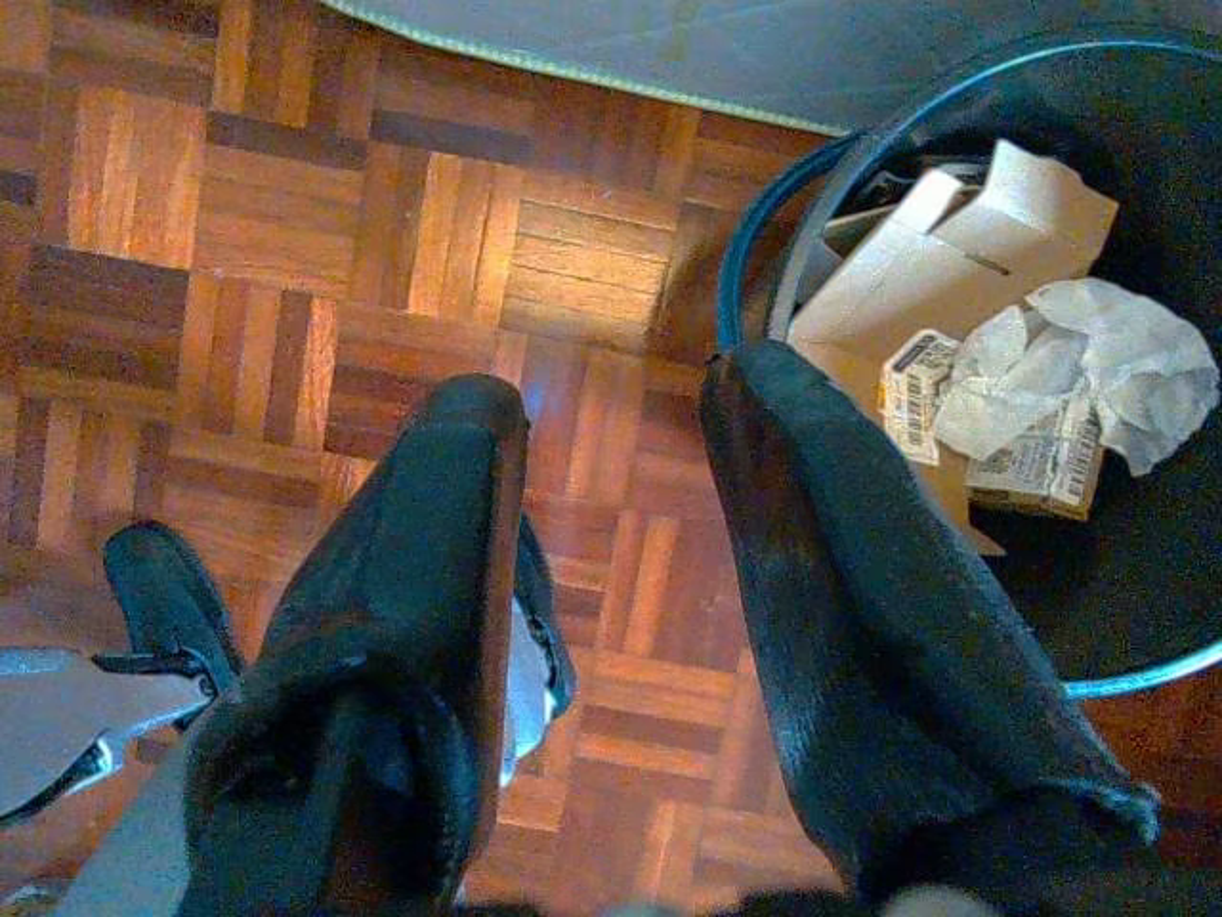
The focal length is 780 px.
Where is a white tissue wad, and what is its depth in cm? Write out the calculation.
Location: (1148, 363)
Opposite edges: (1094, 279), (1181, 444)
Apparent size = sqrt((1181 - 1094)^2 + (444 - 279)^2) = 187 px
Real size ≈ 10.7 cm
Distance from the camera = focal length * real size / apparent size = 780 * 10.7 / 187 = 44.6 cm
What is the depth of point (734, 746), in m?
0.702
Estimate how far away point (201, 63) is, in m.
0.624
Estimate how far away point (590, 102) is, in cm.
62.1
